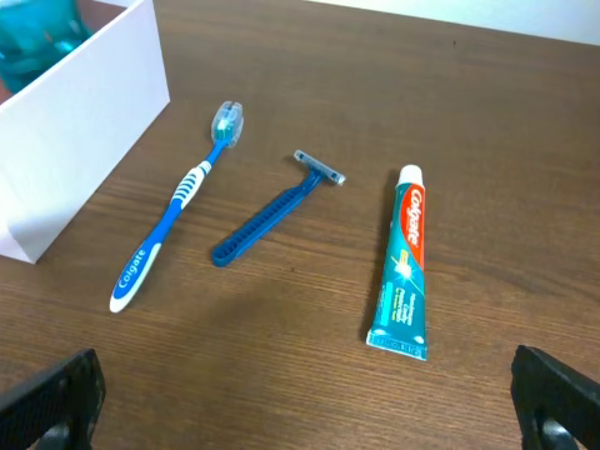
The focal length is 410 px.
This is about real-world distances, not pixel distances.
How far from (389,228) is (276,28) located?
32.6 cm

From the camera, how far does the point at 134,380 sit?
0.690 ft

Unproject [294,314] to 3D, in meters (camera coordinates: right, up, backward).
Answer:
(-0.003, -0.053, -0.243)

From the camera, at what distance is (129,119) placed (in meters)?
0.30

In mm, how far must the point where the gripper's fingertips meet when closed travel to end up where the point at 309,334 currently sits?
144

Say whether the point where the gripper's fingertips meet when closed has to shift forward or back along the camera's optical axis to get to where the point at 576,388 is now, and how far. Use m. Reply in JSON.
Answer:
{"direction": "back", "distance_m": 0.022}

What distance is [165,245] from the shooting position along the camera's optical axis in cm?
26.7

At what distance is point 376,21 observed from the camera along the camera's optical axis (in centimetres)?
52.6

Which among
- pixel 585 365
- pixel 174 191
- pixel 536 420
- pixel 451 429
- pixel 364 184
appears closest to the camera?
pixel 536 420

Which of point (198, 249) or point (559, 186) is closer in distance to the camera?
point (198, 249)

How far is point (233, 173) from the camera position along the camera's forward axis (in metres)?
0.32

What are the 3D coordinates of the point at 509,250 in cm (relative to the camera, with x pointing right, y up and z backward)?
(15.0, -1.8, -29.0)

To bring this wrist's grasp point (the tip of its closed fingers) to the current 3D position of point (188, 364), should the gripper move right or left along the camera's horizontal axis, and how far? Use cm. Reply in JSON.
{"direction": "left", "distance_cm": 6.0}

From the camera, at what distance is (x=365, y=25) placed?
20.28 inches

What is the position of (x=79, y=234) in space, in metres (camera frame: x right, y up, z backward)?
(-0.146, -0.006, -0.267)

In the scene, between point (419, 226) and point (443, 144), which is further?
point (443, 144)

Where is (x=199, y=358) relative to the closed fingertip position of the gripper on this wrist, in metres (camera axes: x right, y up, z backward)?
(-0.054, -0.038, -0.126)

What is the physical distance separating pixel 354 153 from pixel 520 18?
37.8 cm

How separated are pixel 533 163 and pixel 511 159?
1.9 cm

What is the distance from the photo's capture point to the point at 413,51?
1.571 ft

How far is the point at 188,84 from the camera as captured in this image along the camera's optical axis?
0.40 metres

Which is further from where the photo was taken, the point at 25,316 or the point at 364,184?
the point at 364,184

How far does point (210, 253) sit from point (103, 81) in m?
0.13

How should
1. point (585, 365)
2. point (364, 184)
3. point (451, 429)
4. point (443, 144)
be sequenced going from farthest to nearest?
1. point (443, 144)
2. point (364, 184)
3. point (585, 365)
4. point (451, 429)

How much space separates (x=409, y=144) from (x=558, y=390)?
30.5 cm

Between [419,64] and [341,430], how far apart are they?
0.40m

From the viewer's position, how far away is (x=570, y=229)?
1.013 ft
